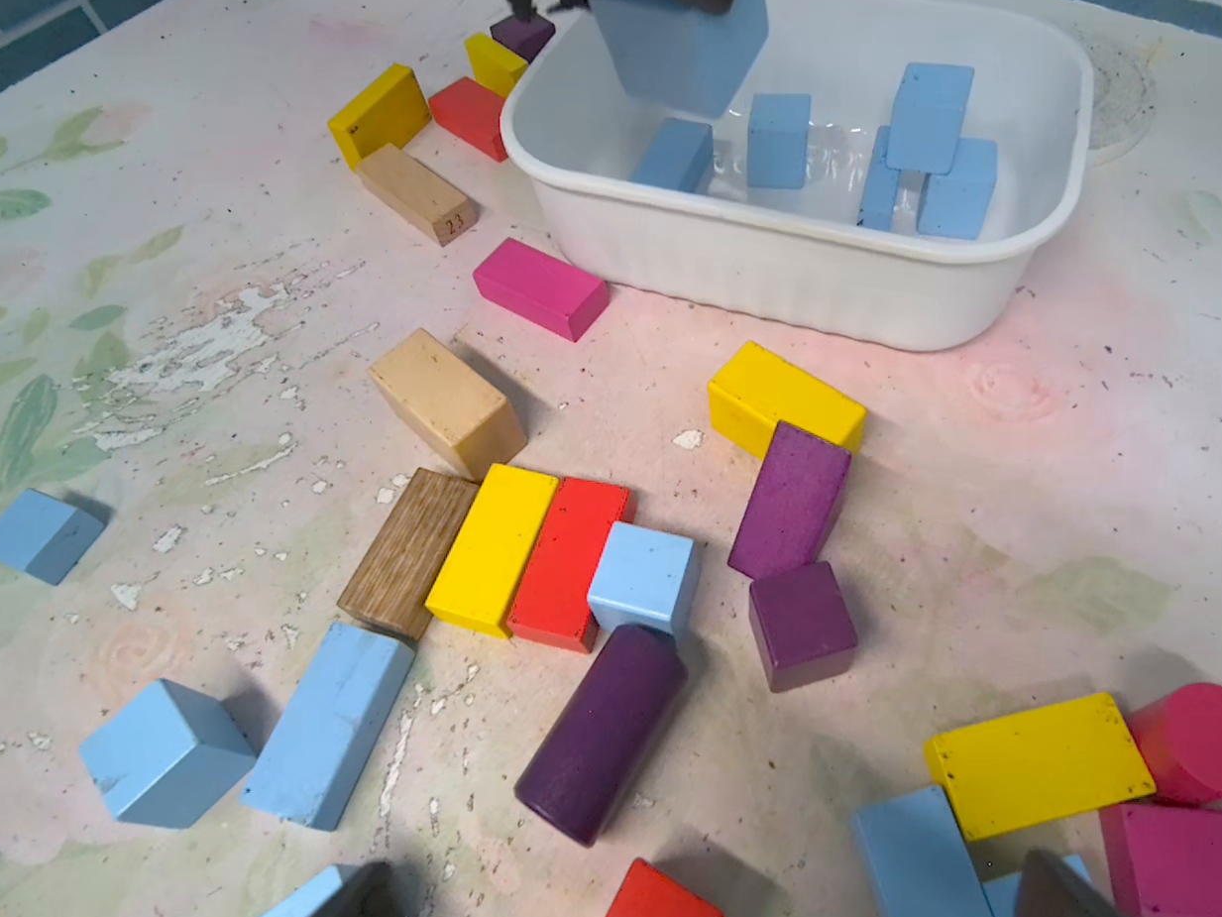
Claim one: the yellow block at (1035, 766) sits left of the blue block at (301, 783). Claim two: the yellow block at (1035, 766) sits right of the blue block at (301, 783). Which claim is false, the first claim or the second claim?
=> The first claim.
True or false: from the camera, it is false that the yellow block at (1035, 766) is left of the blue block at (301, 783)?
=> True.
